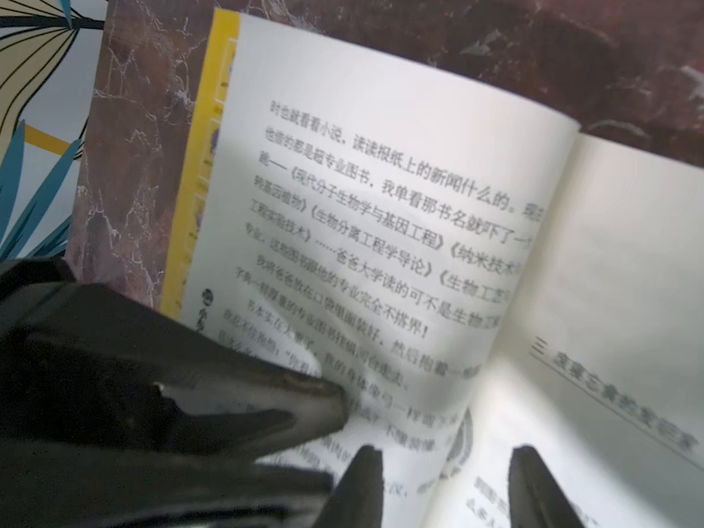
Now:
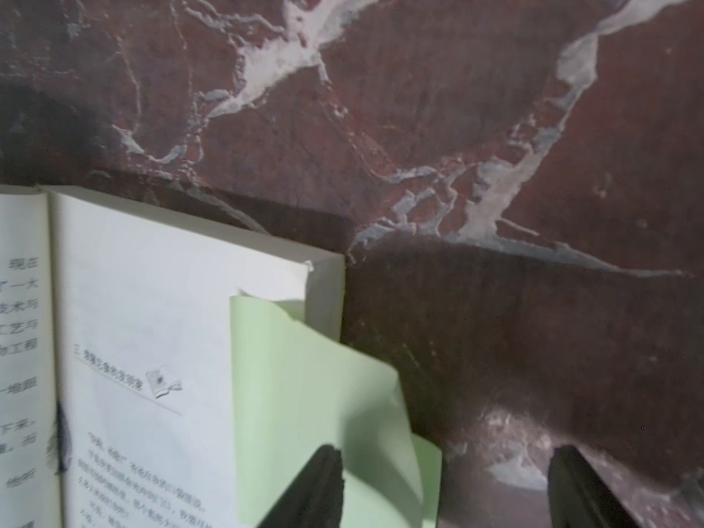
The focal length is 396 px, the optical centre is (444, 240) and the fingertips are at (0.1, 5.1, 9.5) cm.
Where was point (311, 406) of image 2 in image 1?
out of view
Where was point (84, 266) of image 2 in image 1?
[604, 240]
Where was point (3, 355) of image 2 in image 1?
[476, 328]
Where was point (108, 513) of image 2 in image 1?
out of view
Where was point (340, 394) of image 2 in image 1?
out of view
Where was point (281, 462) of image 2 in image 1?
out of view
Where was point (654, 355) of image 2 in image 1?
out of view
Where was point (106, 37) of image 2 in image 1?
out of view
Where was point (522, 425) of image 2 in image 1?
out of view
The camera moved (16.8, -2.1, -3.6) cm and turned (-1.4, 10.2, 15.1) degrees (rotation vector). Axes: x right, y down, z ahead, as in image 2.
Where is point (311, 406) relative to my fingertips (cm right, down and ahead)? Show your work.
Match in image 1: out of view, so can't triangulate
Depth ≈ 11.1 cm
Right of the camera ≈ -3.7 cm
Down from the camera ≈ 4.3 cm
Offset = (right, down, depth) - fingertips = (-3.7, 4.3, 11.1) - (0.1, 5.1, 9.5) = (-3.8, -0.8, 1.6) cm
Between the fingers? no
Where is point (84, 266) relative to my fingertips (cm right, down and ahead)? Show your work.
Match in image 1: (604, 240)
Lens distortion: small
With the camera's turn undone = (604, 240) rotated by (1.4, -10.2, -15.1) degrees = (521, 200)
Parallax in x = 521 - 84 = 437 px
Pixels from centre = 521 - 444 = 77 px
Depth = (focal length * move right - pixels from centre * move ahead) / parallax = (396 * 16.8 - 77 * (-3.6)) / 437 = (6652.8 - (-277.2)) / 437 = 6930 / 437 = 15.9 cm
Right of the camera = (x - centre x) * depth / focal length = (84 - 444) * 15.9 / 396 = -14.5 cm
Down from the camera = (y - centre y) * depth / focal length = (266 - 240) * 15.9 / 396 = 1.0 cm
Offset = (right, down, depth) - fingertips = (-14.5, 1.0, 15.9) - (0.1, 5.1, 9.5) = (-14.6, -4.1, 6.4) cm
Between the fingers? no
